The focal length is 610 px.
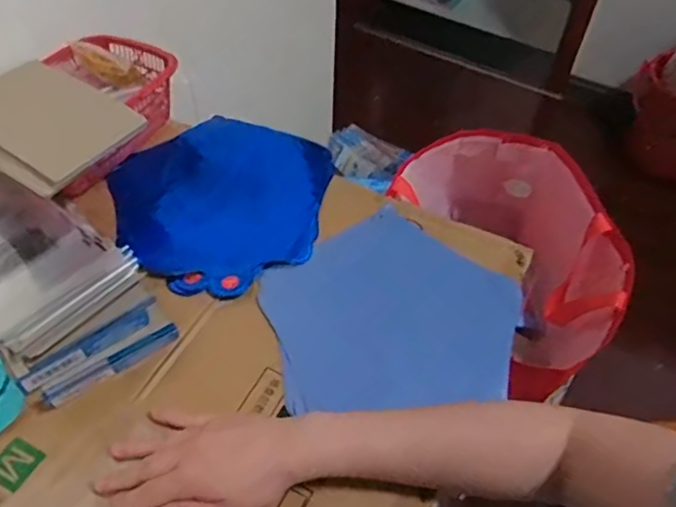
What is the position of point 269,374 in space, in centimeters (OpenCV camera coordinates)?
(-5.9, 10.5, 52.4)

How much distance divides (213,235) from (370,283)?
0.173 metres

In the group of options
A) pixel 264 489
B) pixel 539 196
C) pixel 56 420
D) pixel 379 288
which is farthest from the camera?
pixel 539 196

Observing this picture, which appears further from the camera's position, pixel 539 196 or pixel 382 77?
pixel 382 77

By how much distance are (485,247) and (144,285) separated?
1.132 ft

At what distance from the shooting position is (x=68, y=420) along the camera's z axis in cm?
47.8

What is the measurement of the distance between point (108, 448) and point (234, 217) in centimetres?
27.2

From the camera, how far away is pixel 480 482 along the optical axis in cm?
42.6

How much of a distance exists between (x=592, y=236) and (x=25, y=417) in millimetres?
652

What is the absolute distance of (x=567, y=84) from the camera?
2.371 m

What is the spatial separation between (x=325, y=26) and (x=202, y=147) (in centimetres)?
76.1

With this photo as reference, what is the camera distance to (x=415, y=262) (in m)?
0.628

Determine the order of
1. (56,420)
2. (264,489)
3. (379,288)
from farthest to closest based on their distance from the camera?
1. (379,288)
2. (56,420)
3. (264,489)

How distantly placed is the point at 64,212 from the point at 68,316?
0.142 meters

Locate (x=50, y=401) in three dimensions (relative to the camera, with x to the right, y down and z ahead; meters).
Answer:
(-0.229, 0.117, 0.481)

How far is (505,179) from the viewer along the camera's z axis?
0.899 meters

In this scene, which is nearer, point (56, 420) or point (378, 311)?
point (56, 420)

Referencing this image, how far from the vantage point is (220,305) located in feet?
1.846

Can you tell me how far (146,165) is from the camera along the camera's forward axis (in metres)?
0.688

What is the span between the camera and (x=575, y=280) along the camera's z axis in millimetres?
817

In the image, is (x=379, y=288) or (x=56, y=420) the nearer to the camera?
(x=56, y=420)

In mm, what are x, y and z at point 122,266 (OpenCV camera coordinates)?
(-206, 13, 578)

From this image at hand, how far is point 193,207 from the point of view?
0.657 meters
